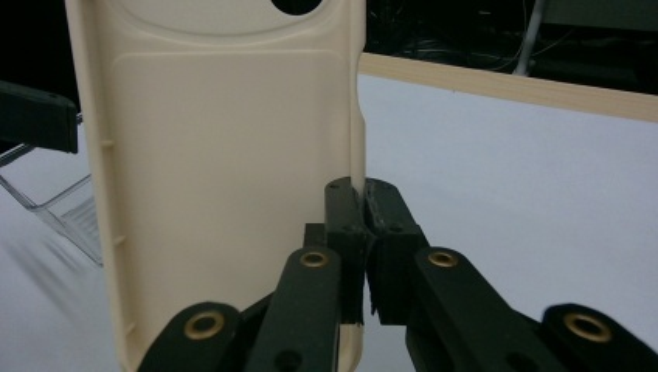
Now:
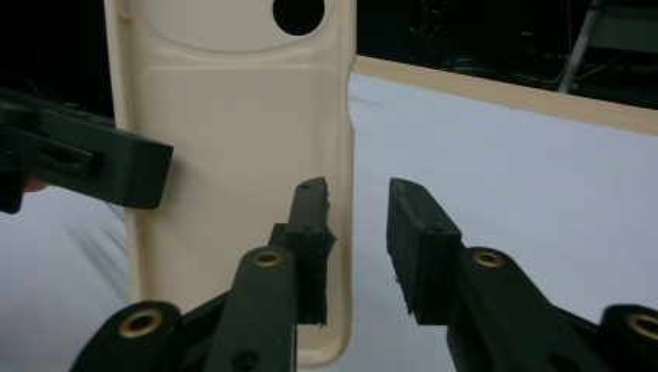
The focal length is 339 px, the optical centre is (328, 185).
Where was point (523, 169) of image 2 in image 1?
[462, 151]
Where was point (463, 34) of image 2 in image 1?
[424, 16]
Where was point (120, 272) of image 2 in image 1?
[62, 285]
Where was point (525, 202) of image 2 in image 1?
[462, 183]
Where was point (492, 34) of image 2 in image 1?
[452, 15]
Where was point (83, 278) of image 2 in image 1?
[21, 295]
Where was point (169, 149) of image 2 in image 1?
moved
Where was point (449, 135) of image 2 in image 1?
[393, 122]
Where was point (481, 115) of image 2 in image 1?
[425, 100]
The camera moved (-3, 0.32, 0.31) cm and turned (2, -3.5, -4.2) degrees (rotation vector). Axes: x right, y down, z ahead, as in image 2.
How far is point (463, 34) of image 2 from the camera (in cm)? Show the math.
Match in image 1: (424, 16)
Lens distortion: small
Without the rotation = (424, 16) rotated by (-2, 3.5, 4.2) degrees = (457, 35)
Disparity in x = 457 - 463 = -6 px, too small to triangulate
Depth ≈ 178.7 cm
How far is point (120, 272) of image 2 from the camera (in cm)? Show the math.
Match in image 1: (62, 285)
Lens distortion: small
Without the rotation = (62, 285) rotated by (-2, 3.5, 4.2) degrees = (85, 275)
Disparity in x = 85 - 120 = -35 px
Pixels from centre = 85 - 328 = -243 px
Depth = (focal length * move right - pixels from centre * move ahead) / disparity = (339 * (-3) - (-243) * 0.31) / (-35) = (-1017 - (-75.33)) / (-35) = -941.67 / (-35) = 26.9 cm
